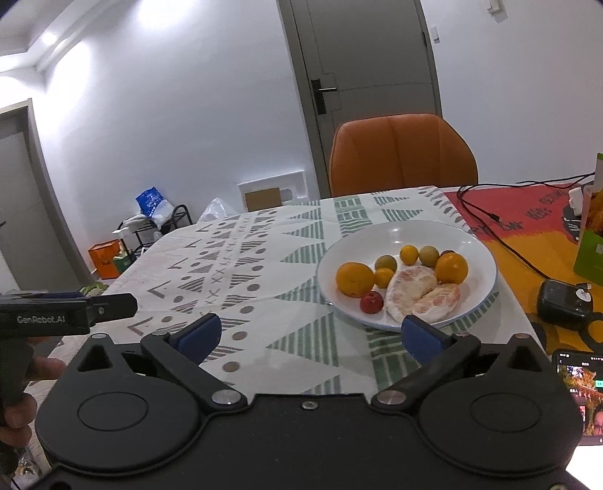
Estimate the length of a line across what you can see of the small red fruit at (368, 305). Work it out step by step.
True span ≈ 2.4 cm
Opposite edges: (362, 311), (381, 295)
Span in pixels = √((381 - 362)² + (311 - 295)²) = 25 px
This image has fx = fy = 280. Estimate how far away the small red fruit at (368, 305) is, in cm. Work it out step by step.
Distance from the camera = focal length · true span / span in pixels = 280 · 2.4 / 25 = 26.9 cm
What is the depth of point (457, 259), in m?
0.260
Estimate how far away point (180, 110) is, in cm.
151.8
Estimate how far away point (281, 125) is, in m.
1.555
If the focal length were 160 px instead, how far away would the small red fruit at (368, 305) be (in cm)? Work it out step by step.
Distance from the camera = focal length · true span / span in pixels = 160 · 2.4 / 25 = 15.4 cm
